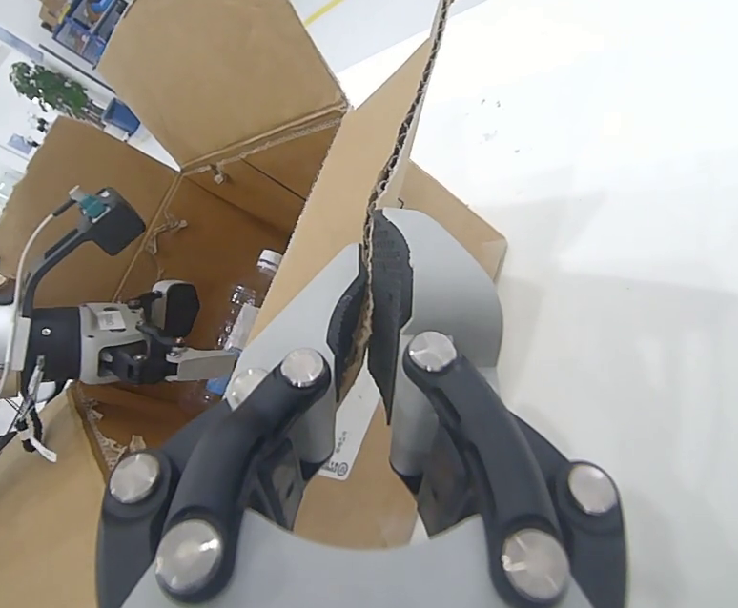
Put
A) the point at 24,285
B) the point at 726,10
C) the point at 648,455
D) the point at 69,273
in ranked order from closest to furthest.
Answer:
the point at 648,455 < the point at 726,10 < the point at 24,285 < the point at 69,273

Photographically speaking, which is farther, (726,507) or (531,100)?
(531,100)

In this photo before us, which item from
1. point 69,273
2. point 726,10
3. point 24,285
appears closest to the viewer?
point 726,10

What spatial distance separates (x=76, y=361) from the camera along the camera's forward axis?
1.113ft

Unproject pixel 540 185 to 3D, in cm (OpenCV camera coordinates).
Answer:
(12.1, -8.5, 32.4)

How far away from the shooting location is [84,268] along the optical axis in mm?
433

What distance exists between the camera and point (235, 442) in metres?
0.072

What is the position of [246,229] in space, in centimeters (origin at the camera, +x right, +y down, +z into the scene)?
(-13.7, -7.9, 48.7)

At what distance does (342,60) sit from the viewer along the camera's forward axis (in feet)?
7.353

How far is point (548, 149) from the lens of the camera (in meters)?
0.329

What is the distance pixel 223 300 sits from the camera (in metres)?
0.496

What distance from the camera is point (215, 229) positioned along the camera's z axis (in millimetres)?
474

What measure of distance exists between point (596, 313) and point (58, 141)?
468 mm

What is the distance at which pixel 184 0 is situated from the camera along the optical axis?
0.839ft

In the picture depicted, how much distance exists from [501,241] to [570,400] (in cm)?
11.5

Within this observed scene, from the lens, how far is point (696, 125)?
9.95 inches

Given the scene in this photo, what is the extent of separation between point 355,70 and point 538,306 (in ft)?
1.616

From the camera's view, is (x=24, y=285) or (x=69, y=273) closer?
(x=24, y=285)

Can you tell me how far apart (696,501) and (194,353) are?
333 mm

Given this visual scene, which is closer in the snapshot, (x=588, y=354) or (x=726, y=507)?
(x=726, y=507)

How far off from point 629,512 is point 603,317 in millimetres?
99

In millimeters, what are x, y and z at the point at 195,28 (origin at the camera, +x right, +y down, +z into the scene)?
(-112, -173, 268)

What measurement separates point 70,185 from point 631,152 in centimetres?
46.7
